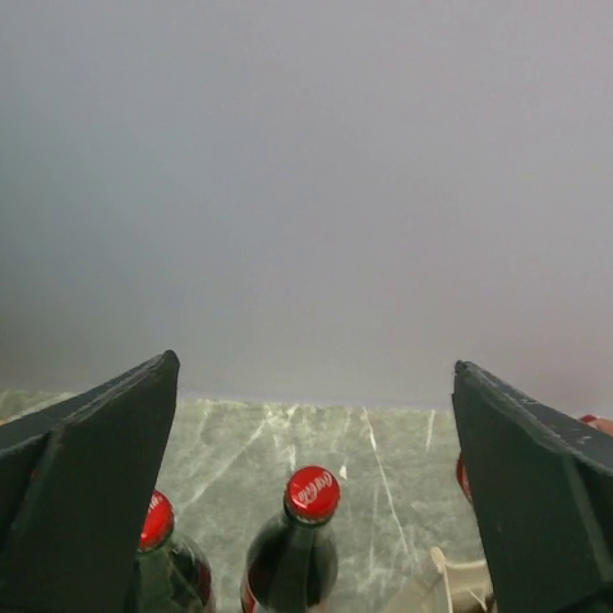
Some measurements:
> How far is it from the fingertips to the cap seen at (x=314, y=492)? Use a full sentence.
The gap between the jaw tips and the cap seen at (x=314, y=492) is about 12.3 centimetres.
> Determine if the coca-cola bottle seen at (x=291, y=568) is positioned left of the end effector. (yes/no)
yes
> Camera-to-coca-cola bottle seen at (x=291, y=568) range? Use a full sentence.
The coca-cola bottle seen at (x=291, y=568) lies at roughly 28.8 centimetres from the camera.
